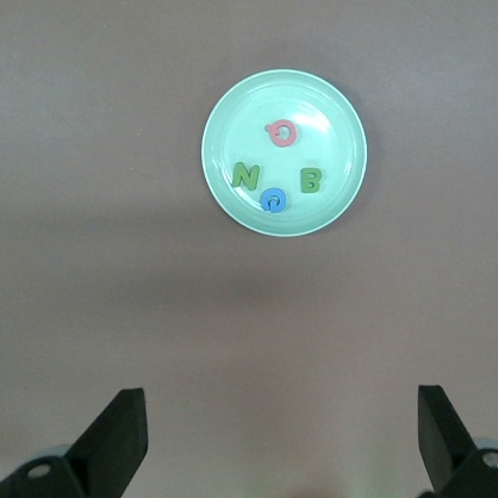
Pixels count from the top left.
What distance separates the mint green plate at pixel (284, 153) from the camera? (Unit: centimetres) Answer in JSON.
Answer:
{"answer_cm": 57.3}
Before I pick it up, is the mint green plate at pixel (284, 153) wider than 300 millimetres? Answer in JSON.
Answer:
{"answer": false}
